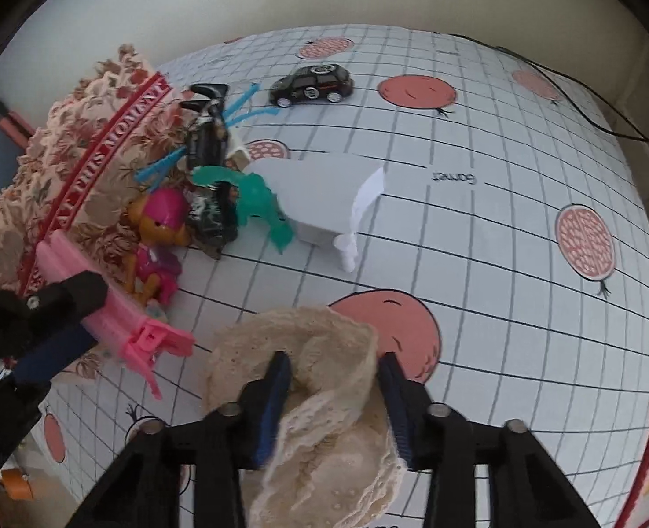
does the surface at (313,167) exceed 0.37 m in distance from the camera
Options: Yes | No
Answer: No
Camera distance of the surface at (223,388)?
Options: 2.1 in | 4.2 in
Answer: 4.2 in
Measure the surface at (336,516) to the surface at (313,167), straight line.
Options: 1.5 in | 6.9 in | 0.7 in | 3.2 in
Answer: 6.9 in
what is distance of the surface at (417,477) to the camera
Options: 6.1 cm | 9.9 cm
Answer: 9.9 cm
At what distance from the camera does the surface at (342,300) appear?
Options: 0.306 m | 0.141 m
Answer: 0.141 m
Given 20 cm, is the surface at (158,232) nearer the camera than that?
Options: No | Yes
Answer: Yes
